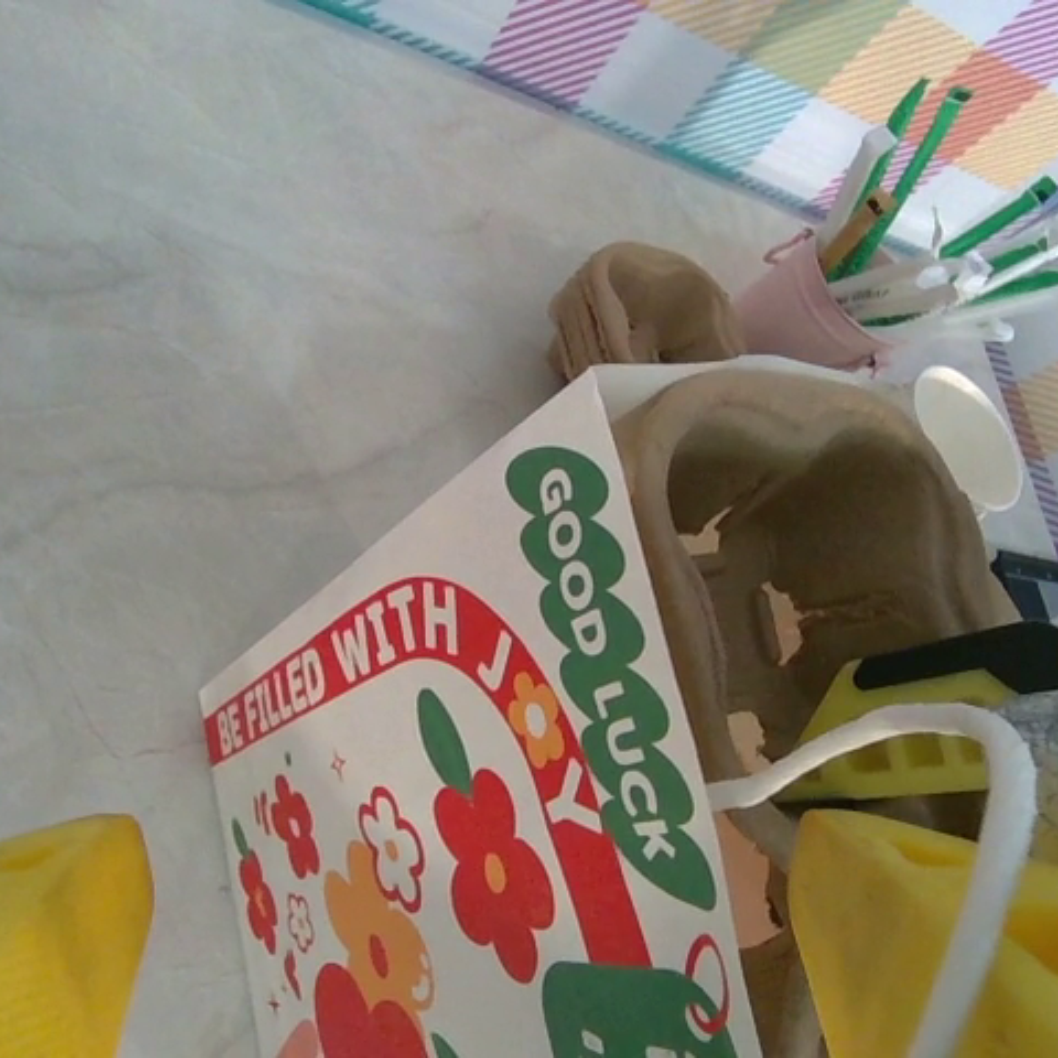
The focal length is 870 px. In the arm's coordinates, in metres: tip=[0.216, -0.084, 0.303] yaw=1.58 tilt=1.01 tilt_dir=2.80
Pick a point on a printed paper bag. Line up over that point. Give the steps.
Printed paper bag: at (477, 865)
Where the gripper would land: (91, 935)
Error right in the image ≈ 0.052 m
Error up in the image ≈ 0.010 m
Image right, in the arm's axes = (cos(yaw), sin(yaw)) = (cos(1.58), sin(1.58)) = (-0.009, 1.000)
Image up, in the arm's axes = (-sin(yaw), cos(yaw)) = (-1.000, -0.009)
Move = error right × image right + error up × image up = 0.052 × (-0.009, 1.000) + 0.010 × (-1.000, -0.009) = (-0.010, 0.052) m
Target = tip + move = (0.216, -0.084) + (-0.010, 0.052) = (0.206, -0.032) m
Length of the move = √((-0.010)² + 0.052²) = 0.053 m
Lined up before moving (within 0.02 m)? 0.053 ≥ 0.02, so no
